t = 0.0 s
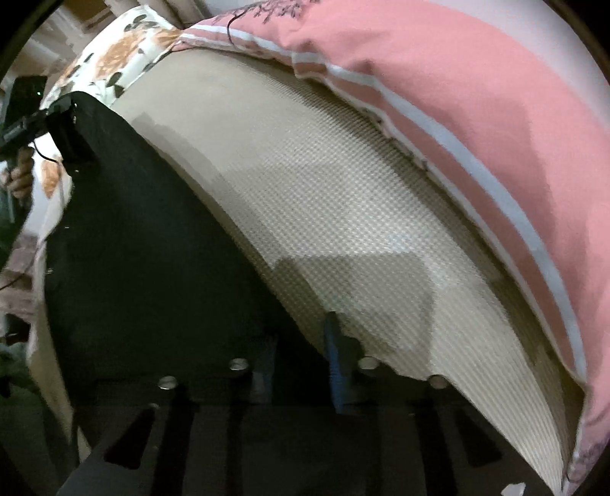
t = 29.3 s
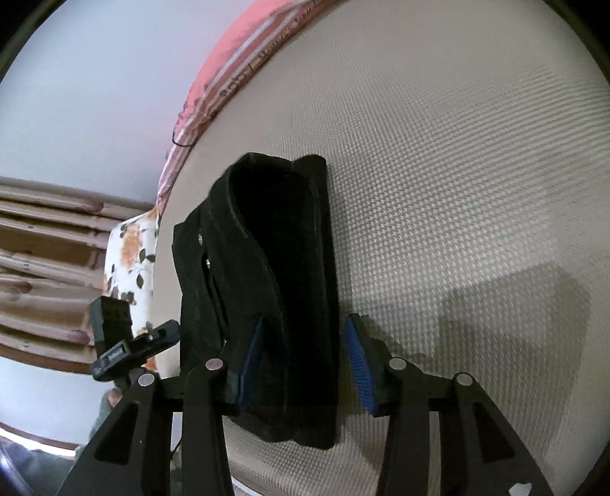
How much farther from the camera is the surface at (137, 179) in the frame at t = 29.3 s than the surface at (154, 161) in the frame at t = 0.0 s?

664 mm

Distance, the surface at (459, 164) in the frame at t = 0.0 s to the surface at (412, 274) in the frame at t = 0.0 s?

57 mm

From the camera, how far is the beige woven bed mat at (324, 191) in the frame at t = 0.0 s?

127 mm

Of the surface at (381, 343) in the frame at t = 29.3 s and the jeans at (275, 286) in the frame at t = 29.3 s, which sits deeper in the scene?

the jeans at (275, 286) in the frame at t = 29.3 s

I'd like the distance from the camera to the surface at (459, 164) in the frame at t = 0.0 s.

70 mm

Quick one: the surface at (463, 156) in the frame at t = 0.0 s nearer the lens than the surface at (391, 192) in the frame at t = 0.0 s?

yes

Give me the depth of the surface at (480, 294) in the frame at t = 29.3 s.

79 mm

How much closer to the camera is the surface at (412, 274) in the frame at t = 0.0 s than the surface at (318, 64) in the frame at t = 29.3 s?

77 mm

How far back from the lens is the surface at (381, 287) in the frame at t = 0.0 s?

109 mm

